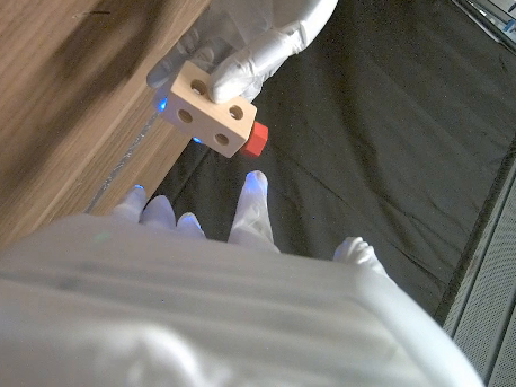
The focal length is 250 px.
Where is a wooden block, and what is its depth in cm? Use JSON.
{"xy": [216, 122], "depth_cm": 18.2}
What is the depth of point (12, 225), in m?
0.246
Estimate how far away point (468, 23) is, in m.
0.834
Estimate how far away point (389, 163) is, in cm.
74.3
